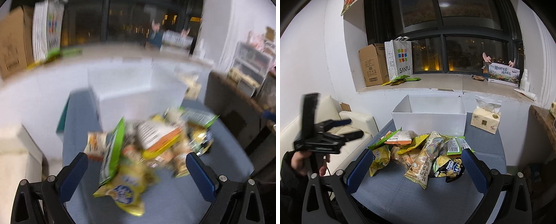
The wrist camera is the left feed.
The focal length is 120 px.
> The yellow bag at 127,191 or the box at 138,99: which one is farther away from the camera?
the box
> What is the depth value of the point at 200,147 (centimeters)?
around 27.3 cm
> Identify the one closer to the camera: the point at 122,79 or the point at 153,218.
the point at 153,218
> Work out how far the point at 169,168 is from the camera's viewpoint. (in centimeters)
around 25.4 cm
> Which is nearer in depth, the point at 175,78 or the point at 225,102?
the point at 175,78
